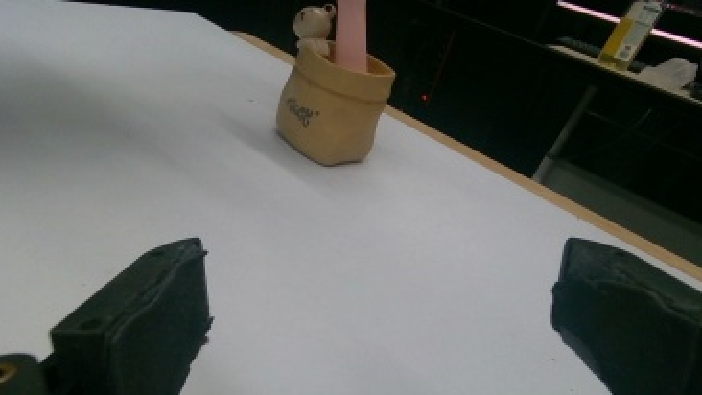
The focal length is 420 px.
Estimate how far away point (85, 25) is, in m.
0.448
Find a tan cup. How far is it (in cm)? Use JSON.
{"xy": [334, 96], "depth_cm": 29.8}
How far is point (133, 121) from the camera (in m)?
0.305
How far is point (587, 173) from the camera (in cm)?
153.2
